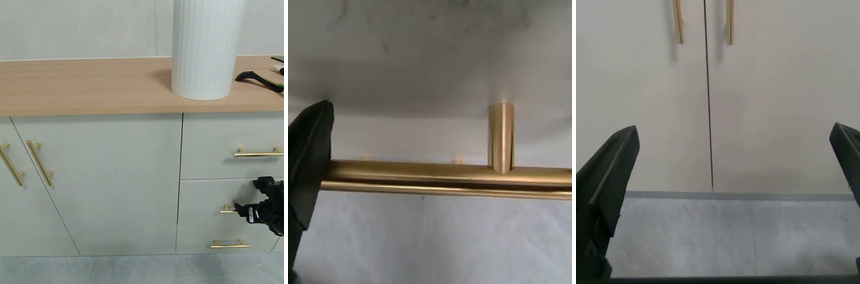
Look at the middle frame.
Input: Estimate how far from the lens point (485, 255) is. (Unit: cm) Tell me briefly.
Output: About 48.4 centimetres.
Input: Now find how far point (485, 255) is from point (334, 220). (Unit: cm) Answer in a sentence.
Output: I'd say 22.8 centimetres.
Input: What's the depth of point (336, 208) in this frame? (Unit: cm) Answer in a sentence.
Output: Its depth is about 49.2 centimetres.
